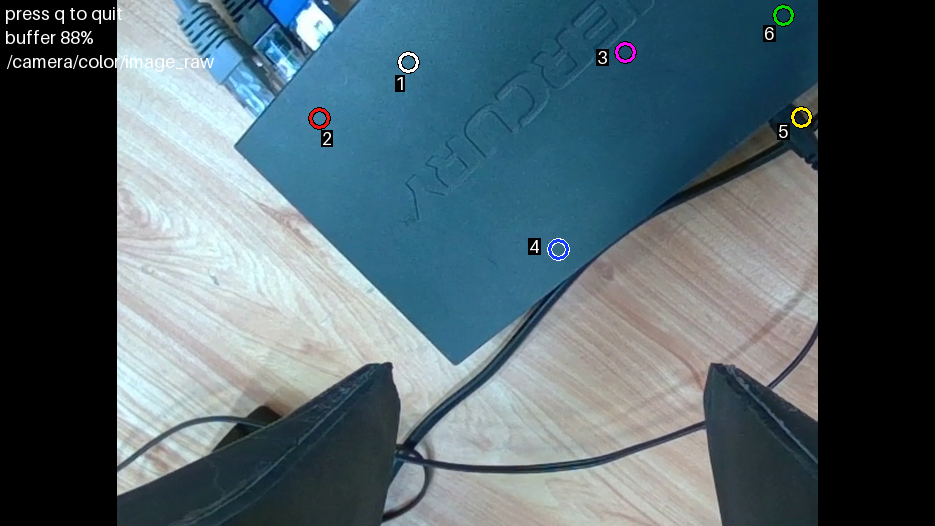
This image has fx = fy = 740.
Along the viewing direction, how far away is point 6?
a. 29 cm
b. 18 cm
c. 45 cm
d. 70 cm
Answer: b
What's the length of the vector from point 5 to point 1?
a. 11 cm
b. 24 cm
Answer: a
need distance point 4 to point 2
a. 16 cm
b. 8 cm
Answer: b
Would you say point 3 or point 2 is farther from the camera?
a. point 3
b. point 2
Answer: b
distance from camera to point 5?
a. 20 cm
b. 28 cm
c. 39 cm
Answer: a
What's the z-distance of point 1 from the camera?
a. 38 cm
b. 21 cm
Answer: b
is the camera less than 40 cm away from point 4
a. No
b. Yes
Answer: b
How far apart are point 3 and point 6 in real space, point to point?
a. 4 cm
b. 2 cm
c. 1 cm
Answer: a
